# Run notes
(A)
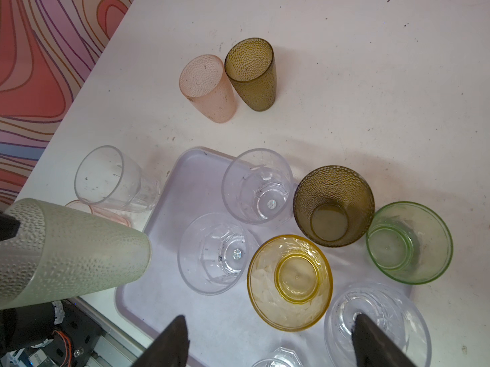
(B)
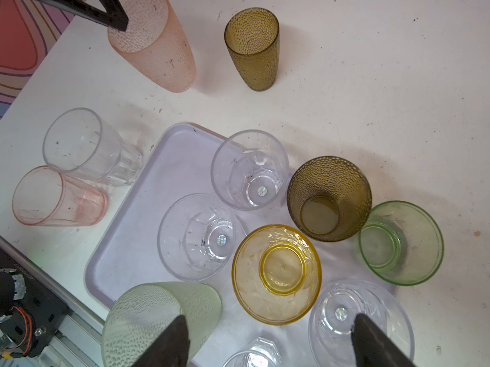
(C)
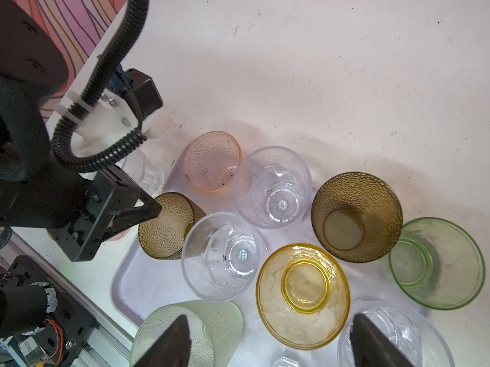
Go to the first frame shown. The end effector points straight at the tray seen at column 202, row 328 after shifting 3 inches to the left and 8 inches down.
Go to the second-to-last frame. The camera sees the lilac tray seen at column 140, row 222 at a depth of 13 inches.
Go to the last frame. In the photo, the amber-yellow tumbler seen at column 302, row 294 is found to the right of the gripper.
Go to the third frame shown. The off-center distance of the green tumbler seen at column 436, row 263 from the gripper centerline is 8 inches to the right.
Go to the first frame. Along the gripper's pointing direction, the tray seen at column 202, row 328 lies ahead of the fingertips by 6 inches.
